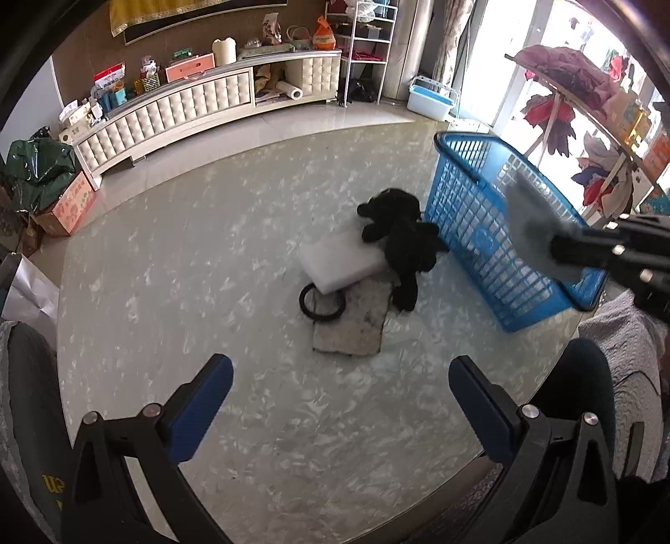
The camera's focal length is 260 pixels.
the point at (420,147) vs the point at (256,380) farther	the point at (420,147)
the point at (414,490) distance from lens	0.184 meters
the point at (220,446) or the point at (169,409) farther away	the point at (220,446)
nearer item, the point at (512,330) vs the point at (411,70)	the point at (512,330)
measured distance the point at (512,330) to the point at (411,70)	1.987 meters
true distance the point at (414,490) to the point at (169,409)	0.247 meters
